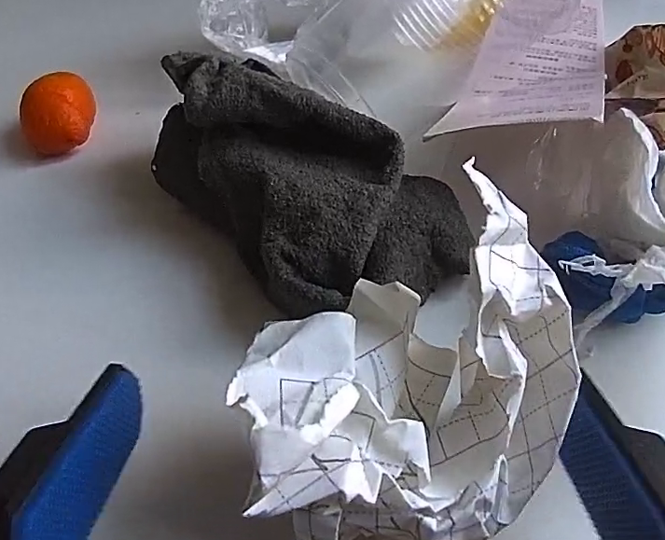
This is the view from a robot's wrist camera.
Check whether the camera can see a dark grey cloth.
yes
